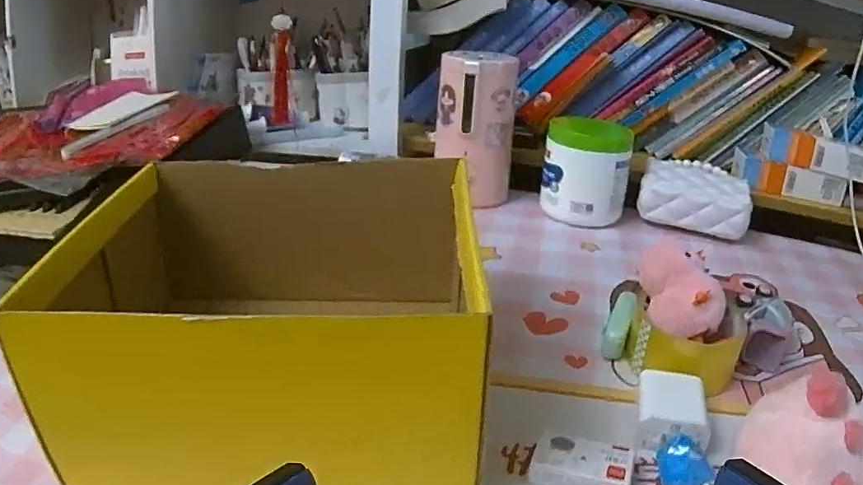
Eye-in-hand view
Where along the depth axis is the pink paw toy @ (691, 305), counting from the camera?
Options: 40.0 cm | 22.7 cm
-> 40.0 cm
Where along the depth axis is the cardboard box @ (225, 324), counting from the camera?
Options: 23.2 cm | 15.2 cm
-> 23.2 cm
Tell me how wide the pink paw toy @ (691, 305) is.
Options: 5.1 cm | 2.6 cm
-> 5.1 cm
